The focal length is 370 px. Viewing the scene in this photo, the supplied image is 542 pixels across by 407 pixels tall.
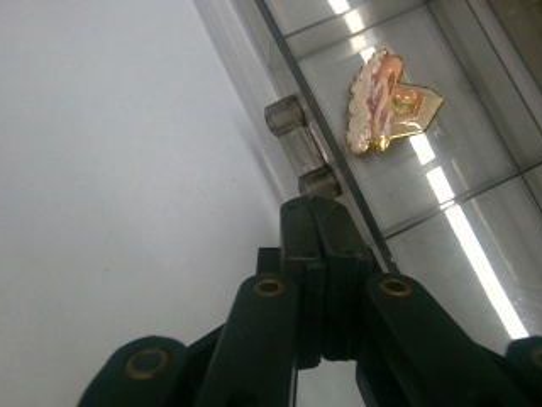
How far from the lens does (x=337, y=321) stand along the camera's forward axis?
7.5cm

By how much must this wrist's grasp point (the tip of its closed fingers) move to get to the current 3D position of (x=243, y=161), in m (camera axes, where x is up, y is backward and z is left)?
(0.023, -0.020, 0.019)

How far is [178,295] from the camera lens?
12.5 centimetres

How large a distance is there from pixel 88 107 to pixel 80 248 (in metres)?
0.051

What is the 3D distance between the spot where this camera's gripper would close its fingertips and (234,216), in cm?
2.8

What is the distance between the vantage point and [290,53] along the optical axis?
5.48 inches

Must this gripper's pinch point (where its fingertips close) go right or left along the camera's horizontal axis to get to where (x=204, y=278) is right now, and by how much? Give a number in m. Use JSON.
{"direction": "left", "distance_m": 0.032}

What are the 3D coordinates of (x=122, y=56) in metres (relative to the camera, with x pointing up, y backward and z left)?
(0.055, -0.137, 0.055)

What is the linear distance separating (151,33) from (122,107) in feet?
0.102

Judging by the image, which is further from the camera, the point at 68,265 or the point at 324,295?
the point at 68,265

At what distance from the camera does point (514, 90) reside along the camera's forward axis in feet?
0.455

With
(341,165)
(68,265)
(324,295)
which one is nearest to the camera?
(324,295)

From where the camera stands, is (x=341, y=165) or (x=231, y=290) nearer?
(x=341, y=165)

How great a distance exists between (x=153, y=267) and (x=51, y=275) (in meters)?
0.034

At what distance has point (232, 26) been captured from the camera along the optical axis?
0.459 feet

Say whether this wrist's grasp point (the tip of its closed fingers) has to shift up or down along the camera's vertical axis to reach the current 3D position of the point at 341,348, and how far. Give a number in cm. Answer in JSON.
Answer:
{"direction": "down", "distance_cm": 2.1}

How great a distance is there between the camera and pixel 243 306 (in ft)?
0.212

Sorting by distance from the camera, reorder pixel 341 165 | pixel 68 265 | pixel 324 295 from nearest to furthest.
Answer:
pixel 324 295 < pixel 341 165 < pixel 68 265

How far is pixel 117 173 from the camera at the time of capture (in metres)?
0.130

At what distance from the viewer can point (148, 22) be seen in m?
0.139

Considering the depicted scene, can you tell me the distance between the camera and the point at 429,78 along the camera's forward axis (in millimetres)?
139

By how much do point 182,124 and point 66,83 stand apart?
0.045 metres

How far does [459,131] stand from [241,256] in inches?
3.65

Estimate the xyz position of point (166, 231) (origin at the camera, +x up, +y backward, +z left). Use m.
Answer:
(-0.010, -0.128, 0.036)

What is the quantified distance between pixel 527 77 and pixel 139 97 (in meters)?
0.146

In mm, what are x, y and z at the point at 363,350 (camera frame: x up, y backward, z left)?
(-29, -73, -18)
